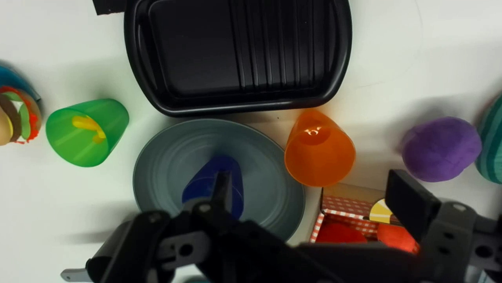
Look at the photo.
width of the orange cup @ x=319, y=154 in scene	80 millimeters
